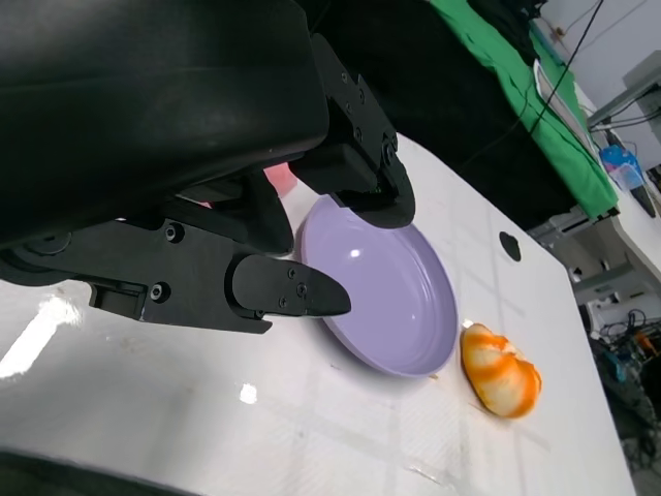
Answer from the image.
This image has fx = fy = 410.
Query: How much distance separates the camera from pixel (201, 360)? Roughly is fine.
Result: 28 centimetres
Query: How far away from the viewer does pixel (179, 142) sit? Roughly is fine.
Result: 6 centimetres
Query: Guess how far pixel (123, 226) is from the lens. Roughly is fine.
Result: 8 centimetres
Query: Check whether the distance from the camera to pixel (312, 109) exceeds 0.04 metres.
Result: yes
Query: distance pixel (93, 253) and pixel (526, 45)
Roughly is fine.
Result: 132 centimetres
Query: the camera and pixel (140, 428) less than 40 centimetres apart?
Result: yes
